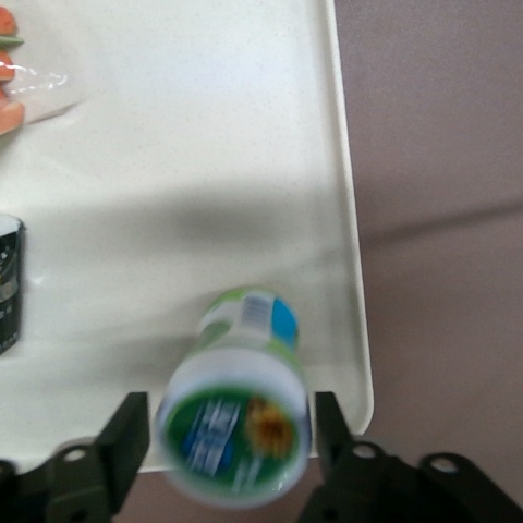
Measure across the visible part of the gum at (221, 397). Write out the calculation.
True size ≈ 5.0 cm
Opposite edges: (163, 397), (308, 397)
Apparent size = 308 - 163 = 145 px
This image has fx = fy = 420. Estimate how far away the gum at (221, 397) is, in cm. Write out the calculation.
Depth = focal length × true size / apparent size = 420 × 5.0 / 145 = 14.5 cm
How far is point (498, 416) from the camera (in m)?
0.237
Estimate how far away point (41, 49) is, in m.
0.189
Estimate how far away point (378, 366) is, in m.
0.232
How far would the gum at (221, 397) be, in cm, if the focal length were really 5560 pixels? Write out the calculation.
Depth = focal length × true size / apparent size = 5560 × 5.0 / 145 = 191.7 cm
